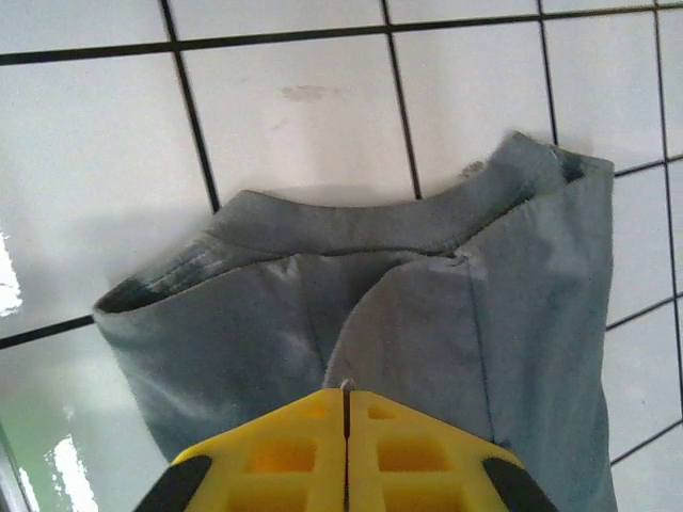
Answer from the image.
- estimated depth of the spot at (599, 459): 27.1 centimetres
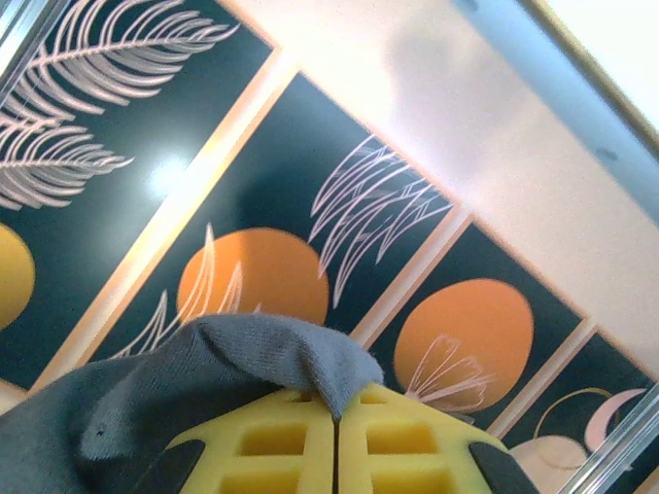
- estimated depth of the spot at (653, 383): 81.1 centimetres
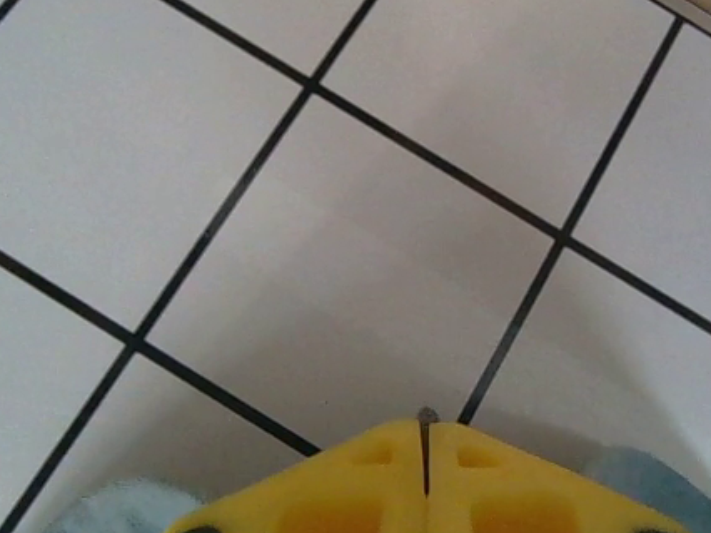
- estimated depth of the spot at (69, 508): 20.3 centimetres
